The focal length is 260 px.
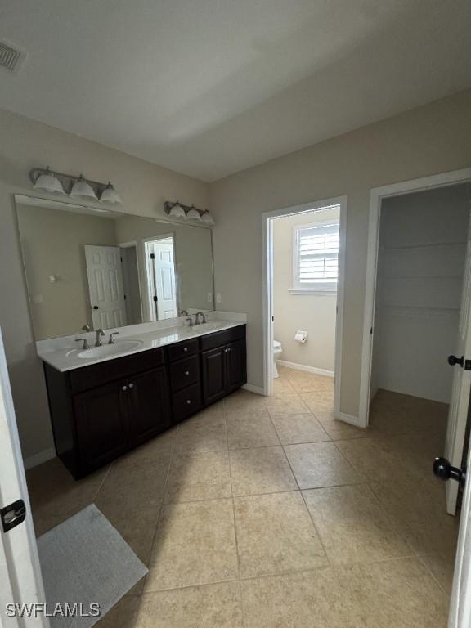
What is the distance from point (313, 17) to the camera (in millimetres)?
1193

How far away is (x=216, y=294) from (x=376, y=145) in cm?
217

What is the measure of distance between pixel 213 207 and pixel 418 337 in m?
2.81

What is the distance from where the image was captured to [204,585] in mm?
1191

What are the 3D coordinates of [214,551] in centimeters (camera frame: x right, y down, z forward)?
(-11, 123, 133)

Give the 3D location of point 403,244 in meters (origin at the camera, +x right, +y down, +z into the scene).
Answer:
(1.86, -0.76, 2.83)

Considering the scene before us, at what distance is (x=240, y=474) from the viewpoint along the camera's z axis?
1.84m

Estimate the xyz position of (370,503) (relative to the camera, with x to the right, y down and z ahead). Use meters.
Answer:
(0.83, 1.17, 1.58)

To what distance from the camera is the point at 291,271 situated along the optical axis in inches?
149

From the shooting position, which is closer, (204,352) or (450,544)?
(450,544)

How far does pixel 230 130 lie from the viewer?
6.77ft

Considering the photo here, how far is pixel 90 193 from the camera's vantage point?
6.65ft

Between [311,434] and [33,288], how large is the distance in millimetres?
2570

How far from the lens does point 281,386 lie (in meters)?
3.30

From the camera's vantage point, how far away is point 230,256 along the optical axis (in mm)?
3088

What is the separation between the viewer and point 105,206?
2277mm

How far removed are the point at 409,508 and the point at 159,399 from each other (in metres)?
1.89

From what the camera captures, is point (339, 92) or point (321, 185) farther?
point (321, 185)

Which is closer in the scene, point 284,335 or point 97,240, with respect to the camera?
point 97,240

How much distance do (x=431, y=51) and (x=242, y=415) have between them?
2921 millimetres

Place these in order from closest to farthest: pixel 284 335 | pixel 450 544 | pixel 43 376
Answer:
pixel 450 544, pixel 43 376, pixel 284 335

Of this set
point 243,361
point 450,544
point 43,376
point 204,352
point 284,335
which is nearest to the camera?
point 450,544

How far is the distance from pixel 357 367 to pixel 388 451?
68 cm
